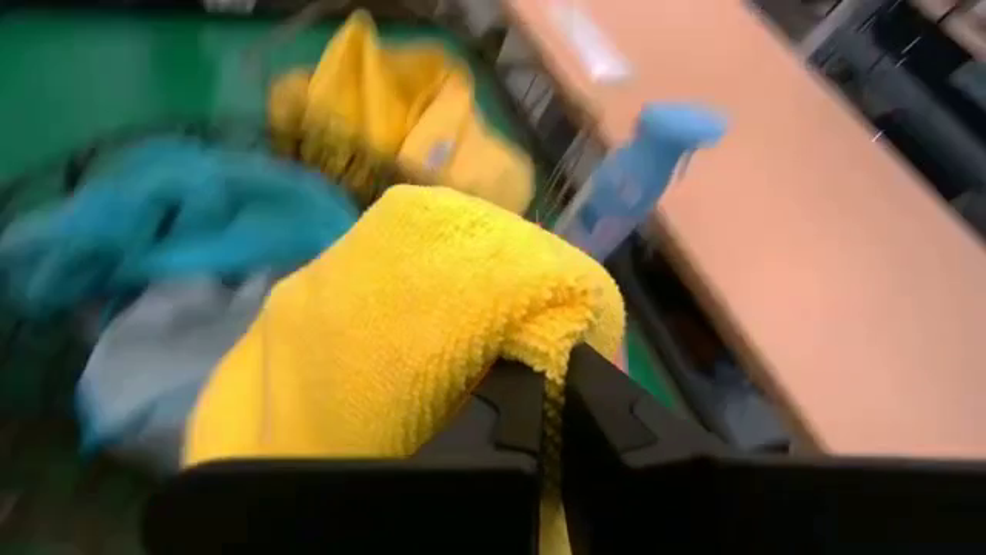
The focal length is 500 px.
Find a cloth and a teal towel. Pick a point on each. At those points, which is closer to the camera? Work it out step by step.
Cloth: at (389, 94), depth ≈ 46.9 cm
Teal towel: at (187, 208), depth ≈ 28.0 cm
Depths: 28.0 < 46.9
Answer: teal towel
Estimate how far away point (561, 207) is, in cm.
60.1
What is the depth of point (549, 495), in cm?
8.6
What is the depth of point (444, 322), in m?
0.091
